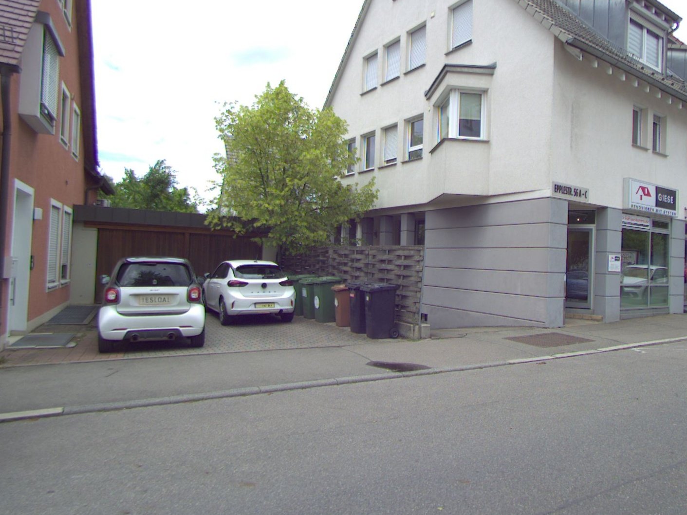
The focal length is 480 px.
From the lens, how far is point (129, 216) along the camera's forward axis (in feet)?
47.1

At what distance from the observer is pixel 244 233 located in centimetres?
1622

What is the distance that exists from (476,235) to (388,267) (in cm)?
356

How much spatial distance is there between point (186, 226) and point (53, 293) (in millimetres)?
4169

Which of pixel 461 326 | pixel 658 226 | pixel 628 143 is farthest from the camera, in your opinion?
pixel 658 226

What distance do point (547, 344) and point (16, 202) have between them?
1009 centimetres

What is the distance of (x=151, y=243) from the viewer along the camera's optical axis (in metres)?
15.0

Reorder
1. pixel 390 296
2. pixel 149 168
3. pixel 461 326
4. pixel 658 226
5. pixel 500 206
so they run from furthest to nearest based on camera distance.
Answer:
pixel 149 168
pixel 658 226
pixel 500 206
pixel 461 326
pixel 390 296

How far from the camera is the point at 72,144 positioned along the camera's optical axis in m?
14.0

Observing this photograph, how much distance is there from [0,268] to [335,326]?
5.96 meters

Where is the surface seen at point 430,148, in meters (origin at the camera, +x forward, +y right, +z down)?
(13.53, 2.49, -3.00)

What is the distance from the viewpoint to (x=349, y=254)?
38.9 ft

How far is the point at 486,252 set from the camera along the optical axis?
1231cm

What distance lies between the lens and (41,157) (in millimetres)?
10228

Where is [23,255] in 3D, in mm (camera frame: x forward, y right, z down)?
(9302, -5952, -38)

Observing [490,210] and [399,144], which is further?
[399,144]

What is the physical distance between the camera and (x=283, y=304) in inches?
446

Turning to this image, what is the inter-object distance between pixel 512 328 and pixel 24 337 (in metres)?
9.23

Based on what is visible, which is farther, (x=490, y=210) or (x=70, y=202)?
(x=70, y=202)

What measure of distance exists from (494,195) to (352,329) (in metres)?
5.14

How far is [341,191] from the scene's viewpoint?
1522 centimetres

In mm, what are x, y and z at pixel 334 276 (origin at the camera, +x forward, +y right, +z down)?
(11757, -214, 433)

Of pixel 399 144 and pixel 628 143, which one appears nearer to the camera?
pixel 628 143
